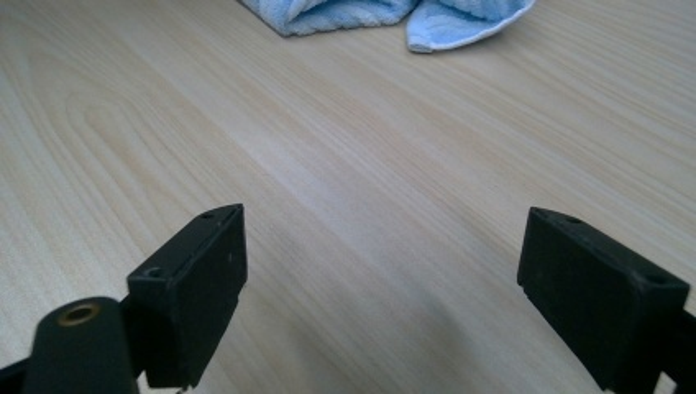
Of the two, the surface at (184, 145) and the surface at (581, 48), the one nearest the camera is the surface at (184, 145).
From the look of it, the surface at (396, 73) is 18.7 cm from the camera.
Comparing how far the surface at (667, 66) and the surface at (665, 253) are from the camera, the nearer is the surface at (665, 253).
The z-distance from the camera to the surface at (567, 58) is 20.2 cm.
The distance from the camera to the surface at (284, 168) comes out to 15.3 cm.
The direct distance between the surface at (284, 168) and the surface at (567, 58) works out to 17.3 cm.
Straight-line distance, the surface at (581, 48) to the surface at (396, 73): 11.5 cm.
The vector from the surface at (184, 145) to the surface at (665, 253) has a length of 20.4 cm.
